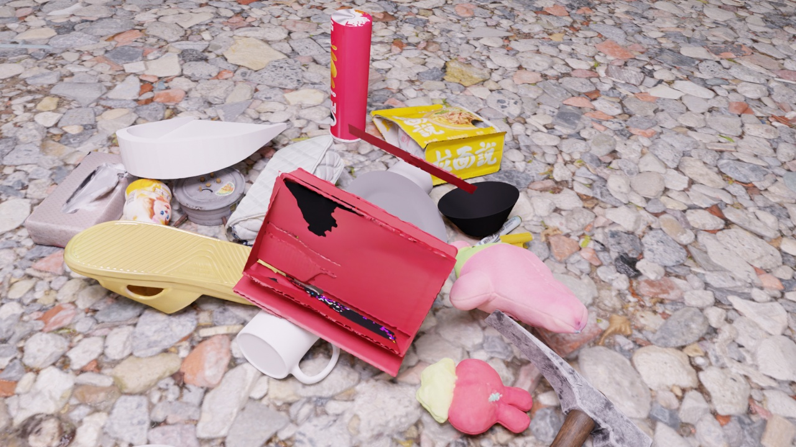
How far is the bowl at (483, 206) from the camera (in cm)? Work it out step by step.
Opposite edges: (438, 202), (516, 202)
Actual span parallel to the image plane ≈ 12.0 cm
Apparent span = 516 − 438 = 78 px
Focal length ≈ 570 px
Depth = focal length × actual span ÷ apparent span = 570 × 12.0 ÷ 78 = 87.7 cm
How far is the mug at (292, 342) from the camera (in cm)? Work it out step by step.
Opposite edges: (240, 329), (328, 375)
Actual span parallel to the image plane ≈ 11.8 cm
Apparent span = √((328 − 240)² + (375 − 329)²) = 99 px
Depth = focal length × actual span ÷ apparent span = 570 × 11.8 ÷ 99 = 67.9 cm
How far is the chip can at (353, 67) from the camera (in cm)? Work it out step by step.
Opposite edges: (350, 8), (350, 141)
Actual span parallel to the image plane ≈ 23.2 cm
Apparent span = 141 − 8 = 133 px
Depth = focal length × actual span ÷ apparent span = 570 × 23.2 ÷ 133 = 99.4 cm
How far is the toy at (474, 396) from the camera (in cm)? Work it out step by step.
Opposite edges: (416, 395), (532, 398)
Actual span parallel to the image plane ≈ 13.2 cm
Apparent span = √((532 − 416)² + (398 − 395)²) = 116 px
Depth = focal length × actual span ÷ apparent span = 570 × 13.2 ÷ 116 = 64.9 cm
